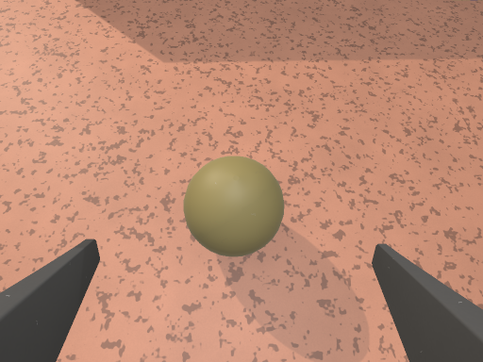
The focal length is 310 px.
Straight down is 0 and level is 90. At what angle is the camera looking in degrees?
33
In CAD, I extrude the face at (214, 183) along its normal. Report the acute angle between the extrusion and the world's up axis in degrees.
23
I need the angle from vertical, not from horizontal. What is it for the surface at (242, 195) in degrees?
69
